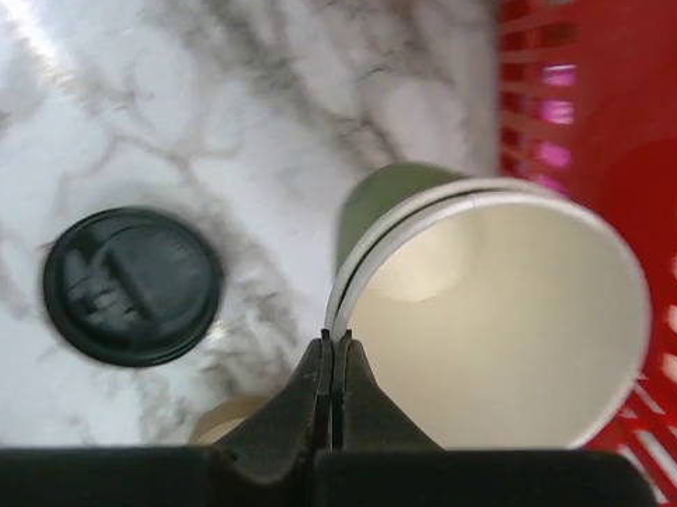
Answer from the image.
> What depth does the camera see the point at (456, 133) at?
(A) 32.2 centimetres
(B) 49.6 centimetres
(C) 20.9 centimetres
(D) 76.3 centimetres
(A) 32.2 centimetres
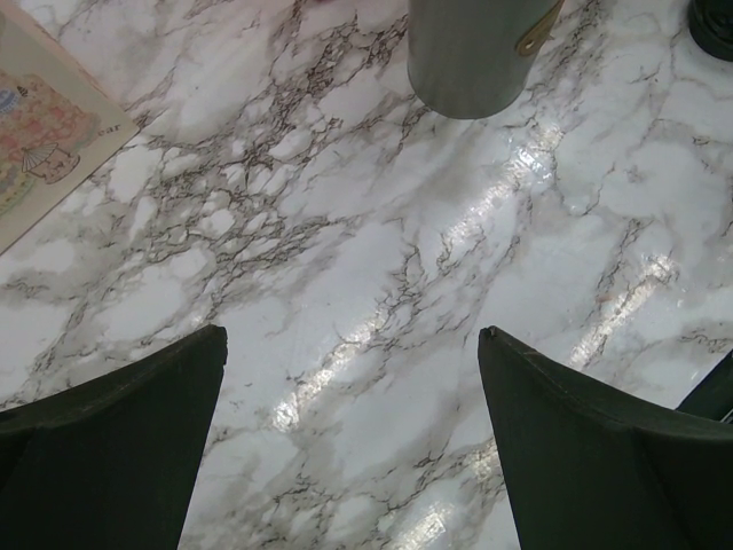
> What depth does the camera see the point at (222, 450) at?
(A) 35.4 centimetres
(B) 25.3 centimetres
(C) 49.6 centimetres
(A) 35.4 centimetres
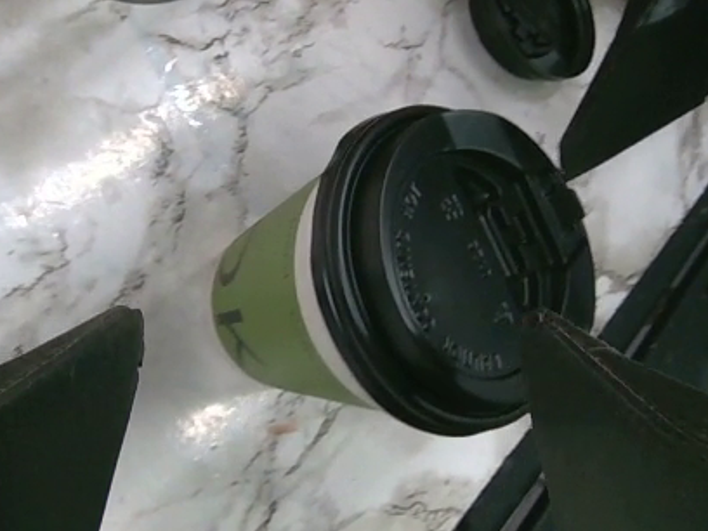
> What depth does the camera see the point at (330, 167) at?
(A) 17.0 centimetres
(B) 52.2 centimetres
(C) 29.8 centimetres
(A) 17.0 centimetres
